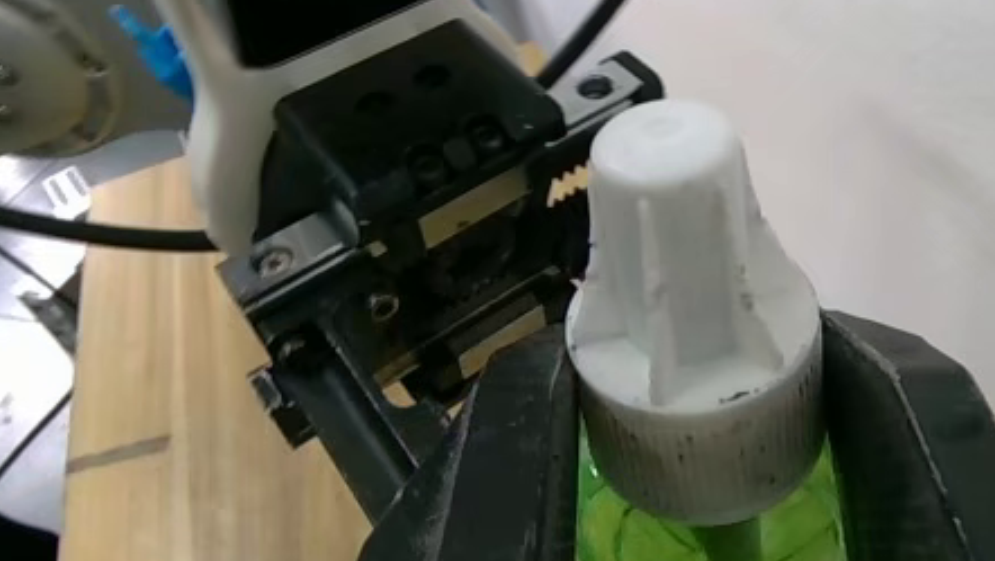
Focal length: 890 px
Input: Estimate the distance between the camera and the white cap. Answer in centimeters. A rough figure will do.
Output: approx. 8 cm
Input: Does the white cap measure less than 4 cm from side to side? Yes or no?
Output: yes
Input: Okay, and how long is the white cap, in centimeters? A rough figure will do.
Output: approx. 4 cm
